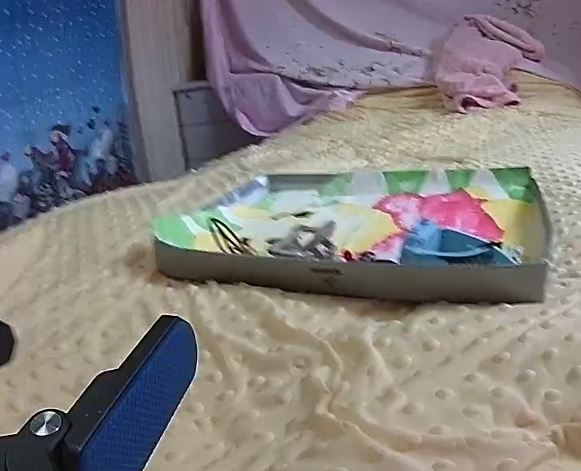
Which is nearer to the camera, would you say: the spot at pixel (224, 154) or the spot at pixel (374, 87)?
Answer:
The spot at pixel (374, 87).
Where along the depth axis is the spot at pixel (115, 30), counting from the camera? In centimetres, please. Don't use digits.
Answer:
One hundred thirty-two centimetres.
For this image, is the spot at pixel (158, 132) less than 300 centimetres away from the camera?
Answer:
Yes.
Order the spot at pixel (428, 46) and the spot at pixel (72, 61) by distance to the camera: which is closest?
Answer:
The spot at pixel (72, 61).
How far off is the spot at pixel (313, 411) from whoever took this picture? In centimetres, please. Don't use digits.
Answer:
Twenty-five centimetres.
What is the true 3D distance from the spot at pixel (224, 154) to the spot at pixel (313, 411)? In centimetres, please. Don't use digits.
Answer:
One hundred fifty-two centimetres.
